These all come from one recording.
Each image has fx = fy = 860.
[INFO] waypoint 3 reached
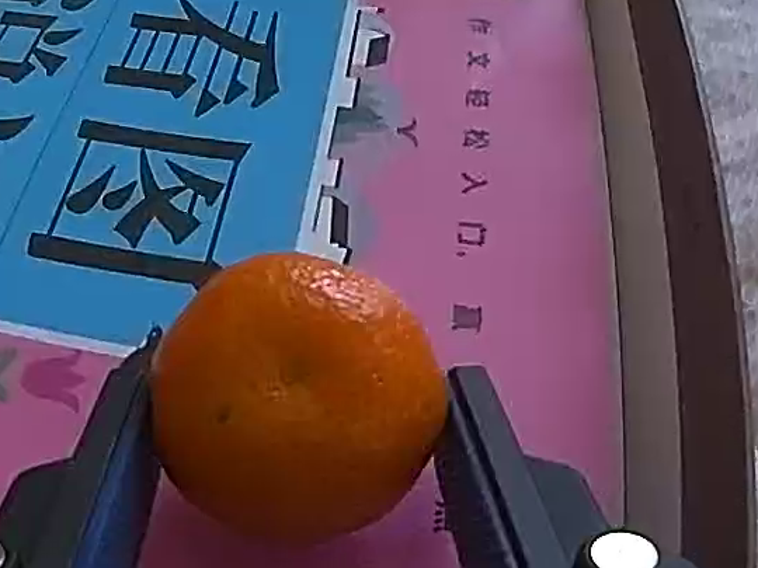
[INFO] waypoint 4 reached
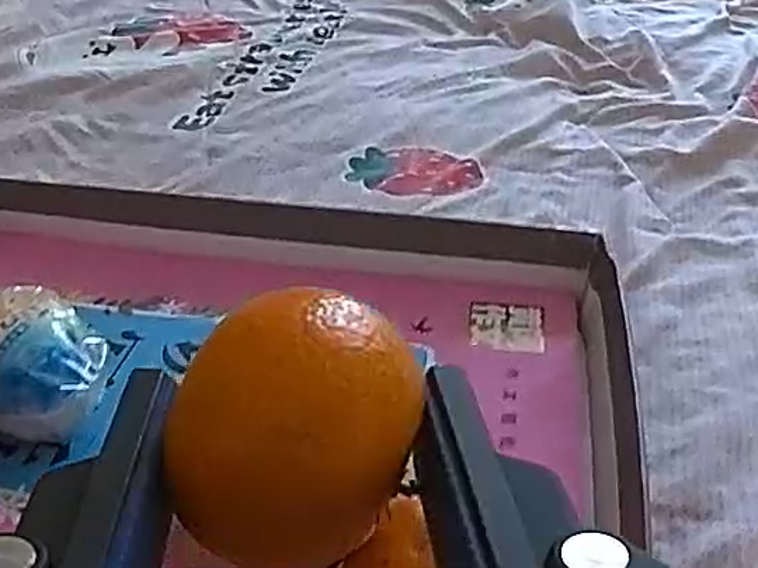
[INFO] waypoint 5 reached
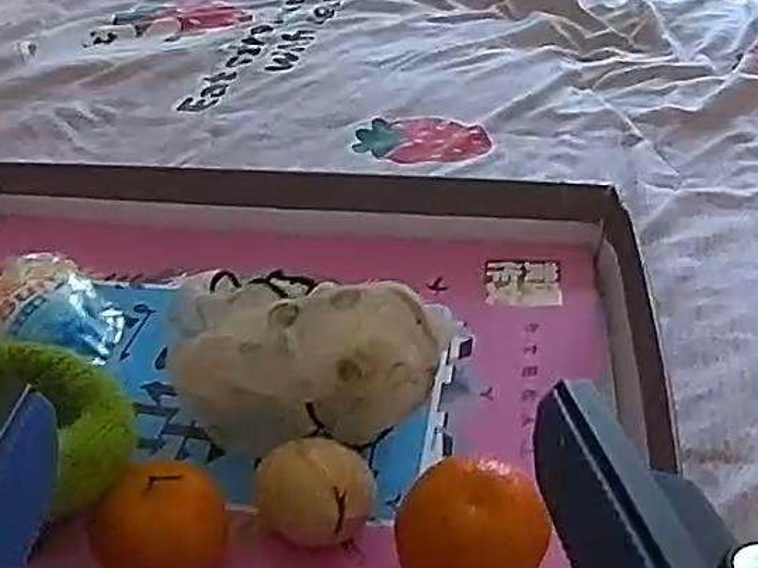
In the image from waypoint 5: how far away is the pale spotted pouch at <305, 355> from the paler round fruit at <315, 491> 3.9 cm or so.
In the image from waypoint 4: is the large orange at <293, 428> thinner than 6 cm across Yes.
